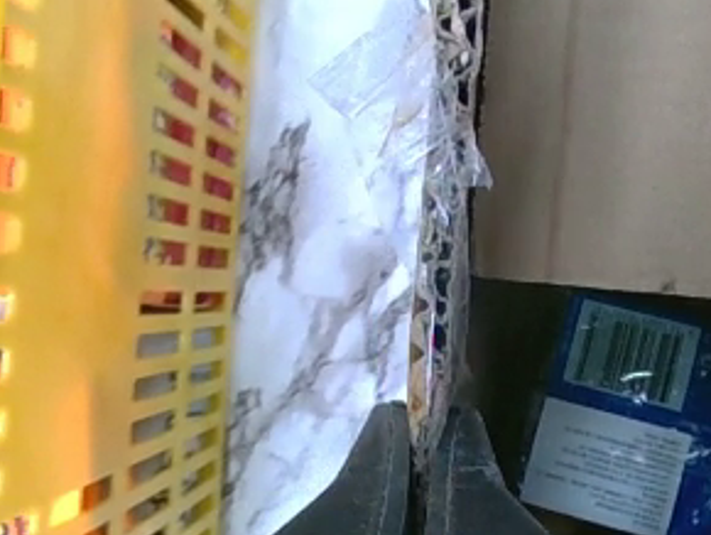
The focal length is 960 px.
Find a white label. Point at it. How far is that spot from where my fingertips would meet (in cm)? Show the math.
Where the fingertips would meet: pixel (431, 427), depth: about 14.9 cm
White label: pixel (604, 467), depth: about 31.7 cm
Forward = object depth - fingertip depth = 31.7 - 14.9 = 16.8 cm
Right of the fingertips: about 5.0 cm
Down from the fingertips: about 3.4 cm
Straight-line distance = sqrt(forward^2 + right^2 + down^2) = sqrt(16.8^2 + 5.0^2 + 3.4^2) = 17.9 cm
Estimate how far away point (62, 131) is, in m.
0.26
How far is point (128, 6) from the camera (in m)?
0.30
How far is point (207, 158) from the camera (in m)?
0.37
